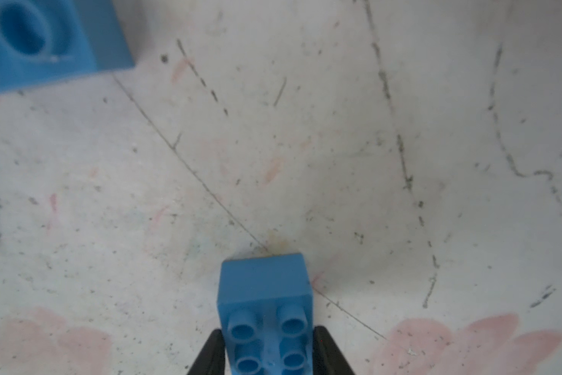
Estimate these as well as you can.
I need the distance from the fingertips to the long light blue brick at (264, 283).
Something like 2.4 centimeters.

